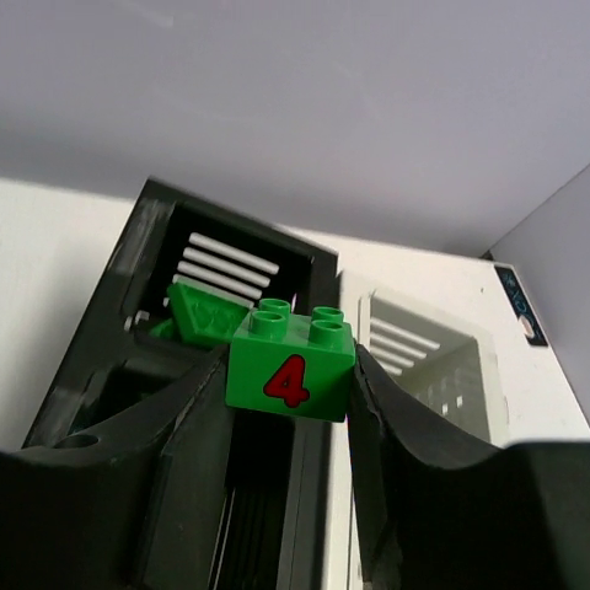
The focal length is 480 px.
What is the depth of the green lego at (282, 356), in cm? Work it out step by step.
Physical size ≈ 3.1 cm
Edges: (230, 349), (352, 367)
Size in pixels = √((352 - 230)² + (367 - 349)²) = 123 px
Distance = focal length × physical size / size in pixels = 480 × 3.1 / 123 = 12.1 cm
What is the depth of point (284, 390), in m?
0.12
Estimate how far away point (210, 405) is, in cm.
10.6
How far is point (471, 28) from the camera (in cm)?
35.5
